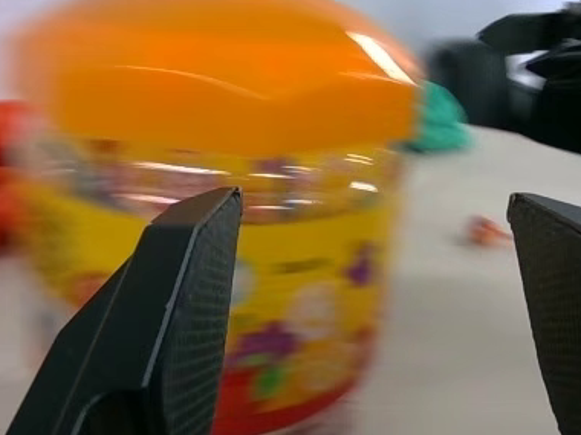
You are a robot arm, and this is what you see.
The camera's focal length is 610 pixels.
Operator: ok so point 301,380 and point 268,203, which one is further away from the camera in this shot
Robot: That would be point 301,380.
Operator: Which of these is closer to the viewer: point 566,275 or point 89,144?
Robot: That's point 566,275.
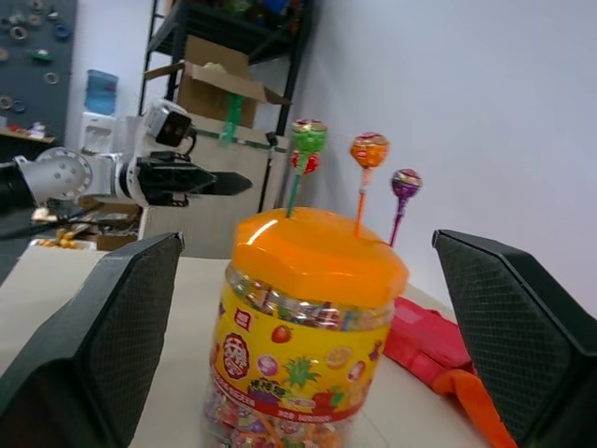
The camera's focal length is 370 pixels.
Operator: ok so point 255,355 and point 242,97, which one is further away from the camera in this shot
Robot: That would be point 242,97.
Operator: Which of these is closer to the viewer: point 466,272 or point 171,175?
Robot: That's point 466,272.
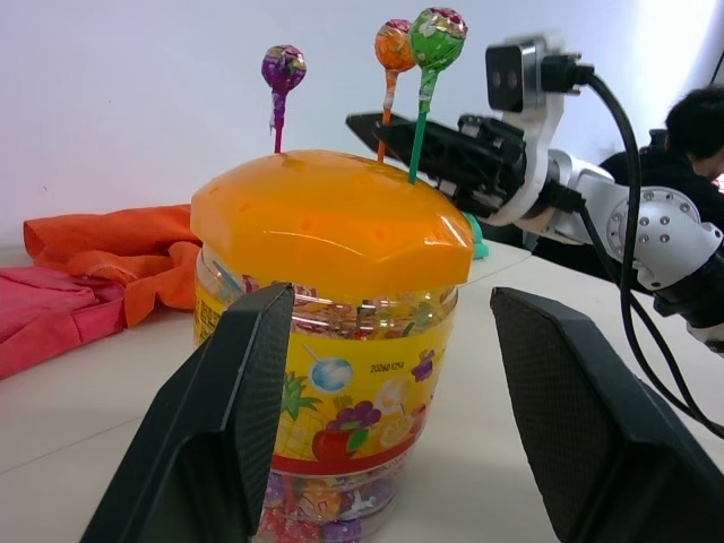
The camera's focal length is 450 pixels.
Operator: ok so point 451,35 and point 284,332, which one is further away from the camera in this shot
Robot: That would be point 451,35.
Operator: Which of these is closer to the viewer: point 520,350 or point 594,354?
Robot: That's point 594,354.
